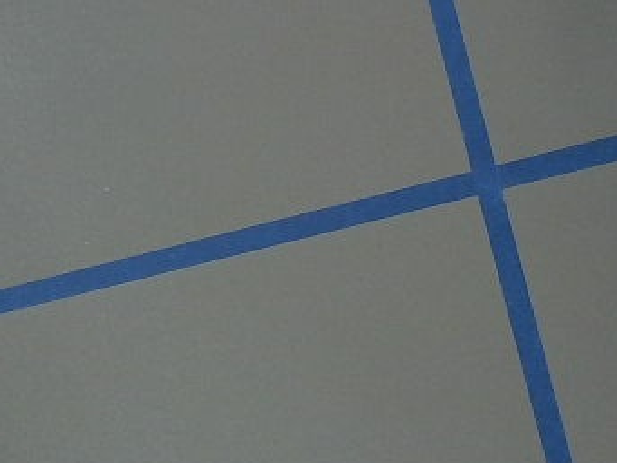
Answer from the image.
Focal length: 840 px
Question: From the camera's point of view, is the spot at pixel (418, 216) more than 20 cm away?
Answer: Yes

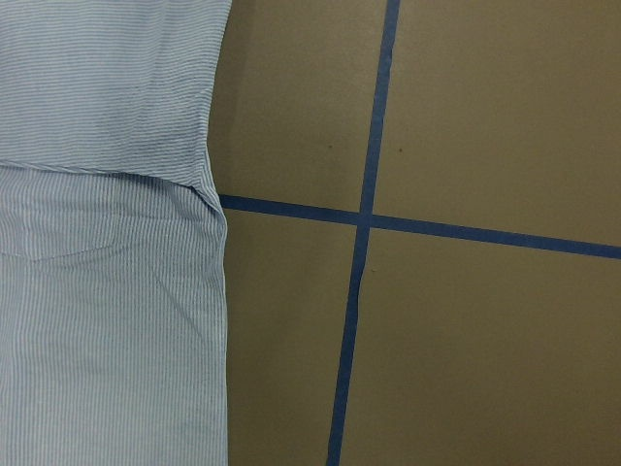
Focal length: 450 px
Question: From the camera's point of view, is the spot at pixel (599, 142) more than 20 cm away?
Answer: Yes

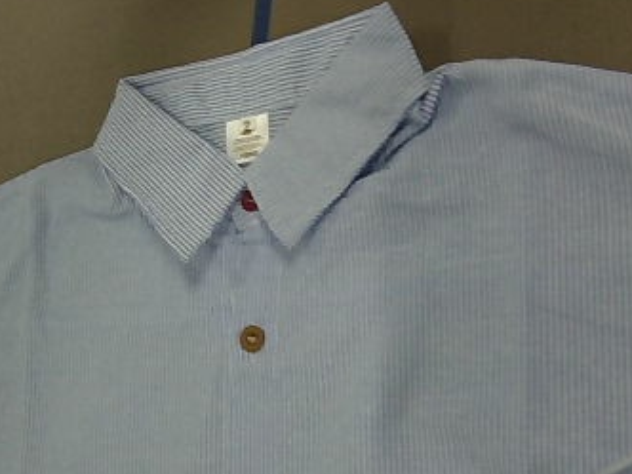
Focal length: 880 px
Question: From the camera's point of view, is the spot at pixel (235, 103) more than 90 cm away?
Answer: No

